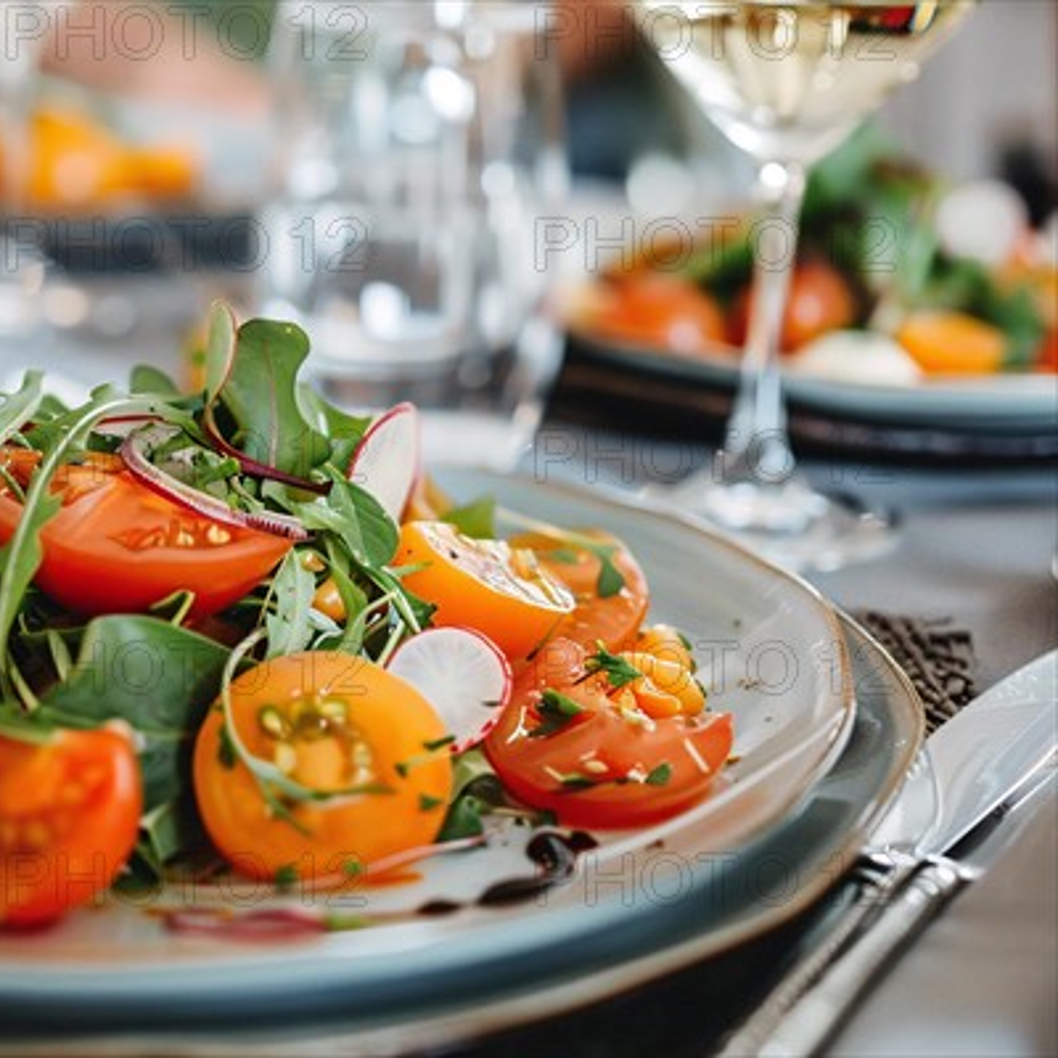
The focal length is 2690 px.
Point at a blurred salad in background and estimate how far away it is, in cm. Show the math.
Pixel: (858, 281)
Edges: (583, 292), (1054, 271)
Size in the image = √((1054 − 583)² + (292 − 271)²) = 471 px
Real size ≈ 15.0 cm
Distance from the camera = focal length × real size ÷ size in the image = 2690 × 15.0 ÷ 471 = 85.7 cm
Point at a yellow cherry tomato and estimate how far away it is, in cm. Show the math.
Pixel: (324, 757)
Edges: (194, 786), (448, 747)
Size in the image = √((448 − 194)² + (786 − 747)²) = 257 px
Real size ≈ 4.4 cm
Distance from the camera = focal length × real size ÷ size in the image = 2690 × 4.4 ÷ 257 = 46.1 cm
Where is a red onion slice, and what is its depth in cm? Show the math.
Pixel: (194, 493)
Edges: (122, 448), (308, 538)
Size in the image = √((308 − 122)² + (538 − 448)²) = 207 px
Real size ≈ 3.9 cm
Distance from the camera = focal length × real size ÷ size in the image = 2690 × 3.9 ÷ 207 = 50.7 cm
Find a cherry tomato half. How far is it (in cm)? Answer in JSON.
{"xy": [122, 540], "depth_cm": 49.9}
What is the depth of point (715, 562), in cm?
58.2
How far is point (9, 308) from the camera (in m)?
0.952
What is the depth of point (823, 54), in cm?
67.9
